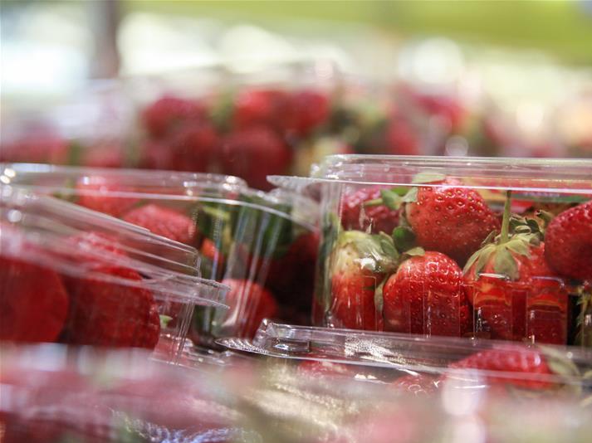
What's the range from the camera to the clear plastic container at [211, 226]? Use a full sentence. -> From the viewpoint of this photo, the clear plastic container at [211, 226] is 45.0 cm away.
What's the range from the camera to the plastic lid at [517, 175]? Use a full sentence. -> From the viewpoint of this photo, the plastic lid at [517, 175] is 39.5 cm away.
What's the range from the camera to the spot at [296, 167]? Use a full sentence. -> From the viewpoint of this photo, the spot at [296, 167] is 56.1 cm away.
What's the range from the camera to the green strawberry stem at [506, 219]? Use a full sentence. -> From the viewpoint of this photo, the green strawberry stem at [506, 219] is 38.8 cm away.
What's the range from the camera to the spot at [281, 396]? Use a full sentence. -> From the viewpoint of this photo, the spot at [281, 396] is 35.7 cm away.
